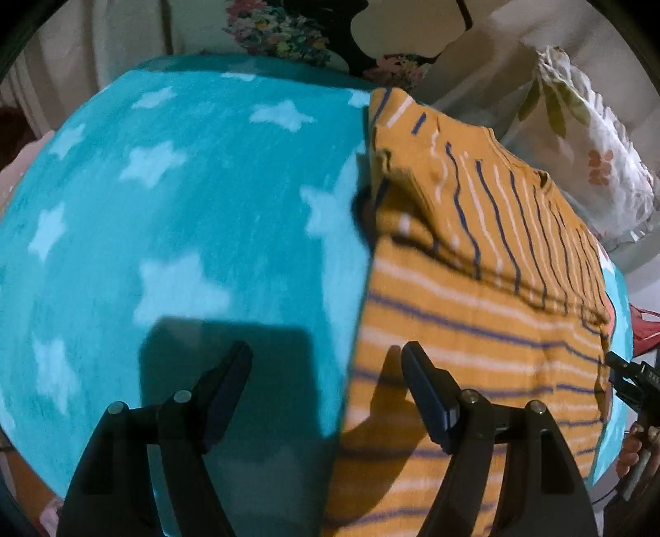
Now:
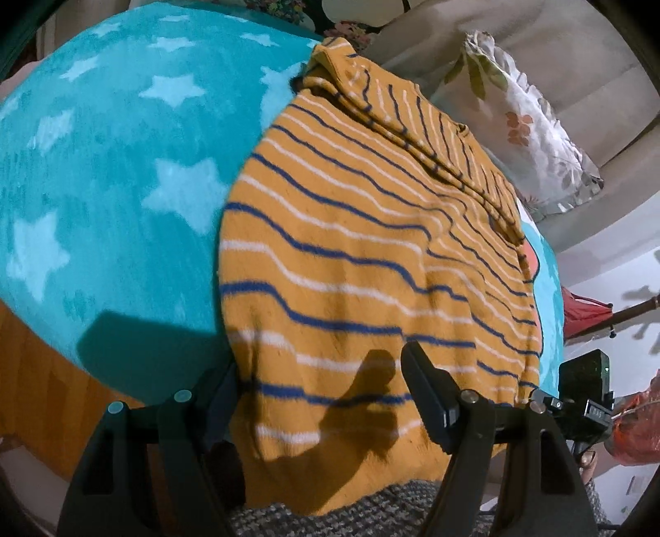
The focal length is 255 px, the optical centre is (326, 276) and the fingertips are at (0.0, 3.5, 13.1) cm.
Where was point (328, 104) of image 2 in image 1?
[420, 262]
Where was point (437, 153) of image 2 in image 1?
[545, 282]
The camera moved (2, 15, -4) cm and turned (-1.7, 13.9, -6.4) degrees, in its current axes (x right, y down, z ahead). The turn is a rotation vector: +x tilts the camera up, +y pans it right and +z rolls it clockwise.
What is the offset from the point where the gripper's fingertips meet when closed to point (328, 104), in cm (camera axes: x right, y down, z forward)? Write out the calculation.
Match in image 1: (420, 262)
Lens distortion: too large to triangulate
Depth by eye ≈ 19.4 cm
Right of the camera ≈ 0.1 cm
Down from the camera ≈ -15.7 cm
Offset = (right, down, depth) − fingertips = (0.1, -15.7, 19.4) − (0.0, 3.5, 13.1) = (0.1, -19.2, 6.3) cm
Would closing now pinch that exact spot? no
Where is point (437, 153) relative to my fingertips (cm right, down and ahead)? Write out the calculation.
Match in image 1: (545, 282)
Lens distortion: too large to triangulate
Depth by eye ≈ 23.6 cm
Right of the camera ≈ 12.1 cm
Down from the camera ≈ -13.4 cm
Offset = (right, down, depth) − fingertips = (12.1, -13.4, 23.6) − (0.0, 3.5, 13.1) = (12.1, -16.9, 10.5) cm
Would closing now pinch that exact spot? no
